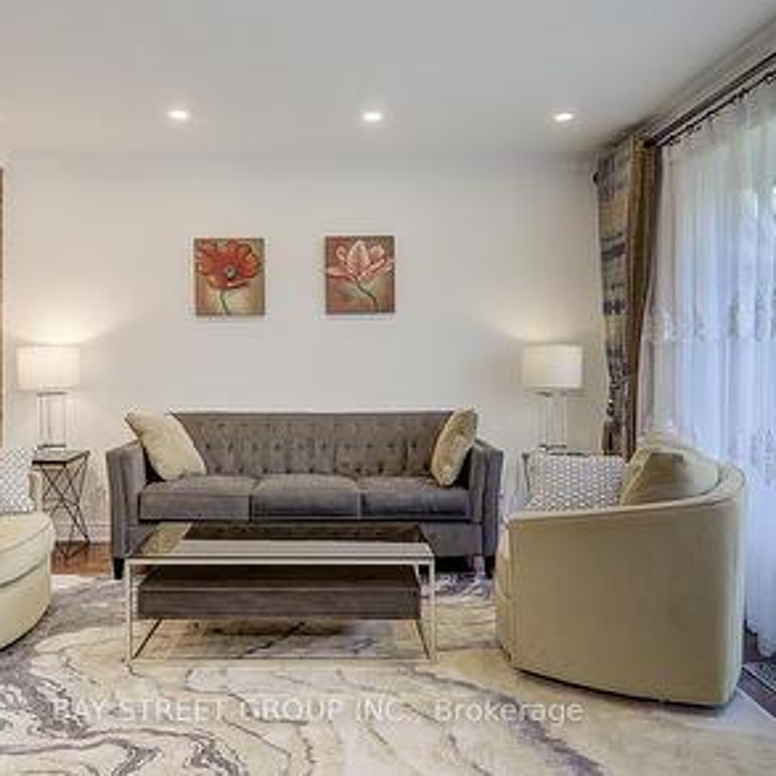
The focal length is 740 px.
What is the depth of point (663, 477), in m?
2.777
